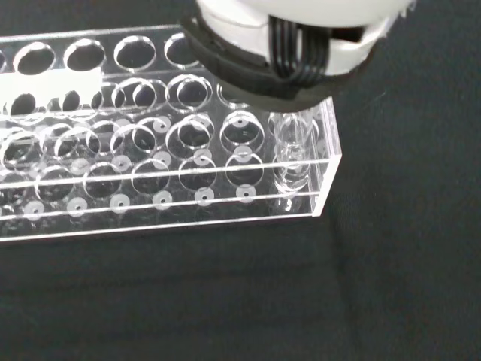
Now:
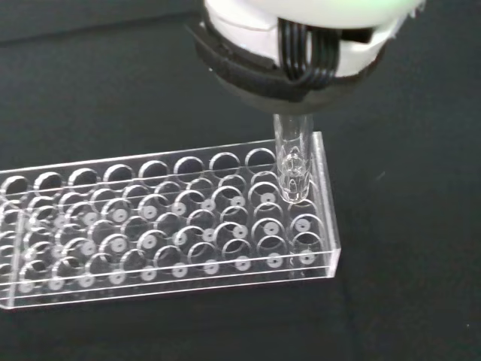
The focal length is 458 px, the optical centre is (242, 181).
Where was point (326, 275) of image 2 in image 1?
[312, 212]
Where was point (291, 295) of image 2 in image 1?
[267, 236]
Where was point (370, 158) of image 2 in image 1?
[368, 77]
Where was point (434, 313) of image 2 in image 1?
[447, 260]
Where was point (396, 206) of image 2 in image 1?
[400, 133]
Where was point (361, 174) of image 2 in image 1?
[357, 95]
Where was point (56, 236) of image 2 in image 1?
out of view
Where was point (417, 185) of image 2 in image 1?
[425, 110]
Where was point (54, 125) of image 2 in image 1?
out of view
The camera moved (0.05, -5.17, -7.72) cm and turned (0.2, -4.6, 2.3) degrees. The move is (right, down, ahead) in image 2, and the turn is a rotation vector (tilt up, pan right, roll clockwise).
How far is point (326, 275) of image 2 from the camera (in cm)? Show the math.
Same point in image 1: (312, 212)
Lens distortion: small
Without the rotation = (312, 212) rotated by (-0.2, 4.6, -2.3) degrees = (351, 210)
Disparity in y = 210 − 275 = -65 px
Pixels from centre = 210 − 181 = 29 px
Depth = (focal length × move down − pixels from centre × move ahead) ÷ disparity = (458 × (-5.17) − 29 × (-7.72)) ÷ (-65) = (-2367.86 − (-223.88)) ÷ (-65) = -2143.98 ÷ (-65) = 33.0 cm
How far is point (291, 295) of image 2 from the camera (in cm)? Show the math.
Same point in image 1: (267, 236)
Lens distortion: small
Without the rotation = (267, 236) rotated by (-0.2, 4.6, -2.3) degrees = (306, 236)
Disparity in y = 236 − 295 = -59 px
Pixels from centre = 236 − 181 = 55 px
Depth = (focal length × move down − pixels from centre × move ahead) ÷ disparity = (458 × (-5.17) − 55 × (-7.72)) ÷ (-59) = (-2367.86 − (-424.6)) ÷ (-59) = -1943.26 ÷ (-59) = 32.9 cm
